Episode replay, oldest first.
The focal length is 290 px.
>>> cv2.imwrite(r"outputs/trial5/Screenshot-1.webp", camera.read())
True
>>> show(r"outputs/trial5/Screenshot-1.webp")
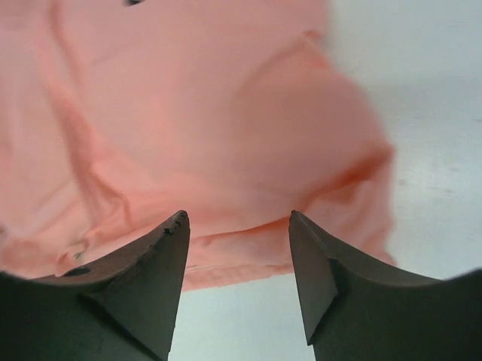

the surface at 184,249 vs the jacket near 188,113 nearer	surface at 184,249
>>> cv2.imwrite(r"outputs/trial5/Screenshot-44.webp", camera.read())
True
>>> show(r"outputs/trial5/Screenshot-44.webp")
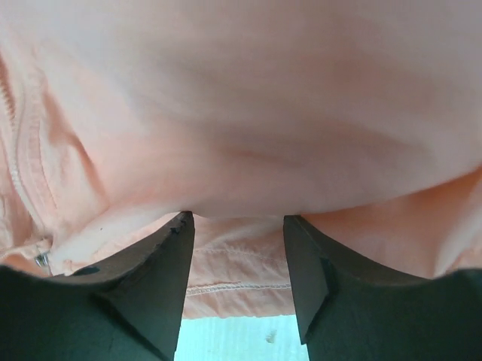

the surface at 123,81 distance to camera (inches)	6.0
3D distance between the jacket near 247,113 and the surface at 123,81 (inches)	2.8
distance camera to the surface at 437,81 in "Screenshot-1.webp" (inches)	8.1
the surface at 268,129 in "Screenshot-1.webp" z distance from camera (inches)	8.9
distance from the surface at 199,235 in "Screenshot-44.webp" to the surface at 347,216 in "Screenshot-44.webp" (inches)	3.1
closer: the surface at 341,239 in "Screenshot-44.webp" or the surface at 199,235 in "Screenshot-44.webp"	surface at 341,239 in "Screenshot-44.webp"
